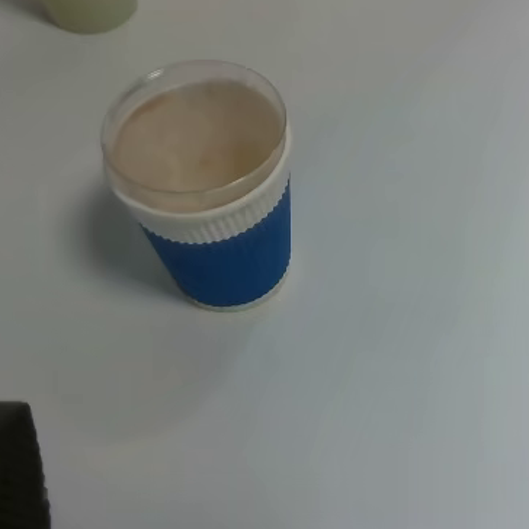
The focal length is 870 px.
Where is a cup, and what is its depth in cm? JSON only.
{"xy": [221, 240], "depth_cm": 34.5}
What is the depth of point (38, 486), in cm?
11.9
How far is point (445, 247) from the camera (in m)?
0.420
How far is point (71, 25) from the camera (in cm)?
51.5
